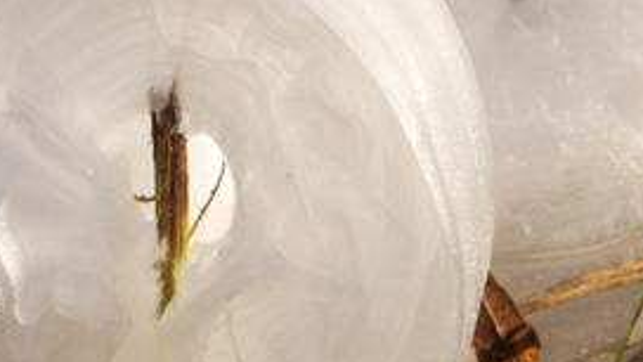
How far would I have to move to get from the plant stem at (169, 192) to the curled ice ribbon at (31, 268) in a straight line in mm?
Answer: 20 mm
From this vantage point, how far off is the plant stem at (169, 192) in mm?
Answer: 291 mm
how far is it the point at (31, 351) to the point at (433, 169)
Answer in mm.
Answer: 55 mm
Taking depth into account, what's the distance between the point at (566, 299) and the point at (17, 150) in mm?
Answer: 89 mm
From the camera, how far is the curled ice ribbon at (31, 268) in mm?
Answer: 295 mm
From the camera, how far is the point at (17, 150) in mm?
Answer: 300 mm
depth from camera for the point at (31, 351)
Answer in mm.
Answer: 295 mm
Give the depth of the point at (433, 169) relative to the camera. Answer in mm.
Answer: 284 mm
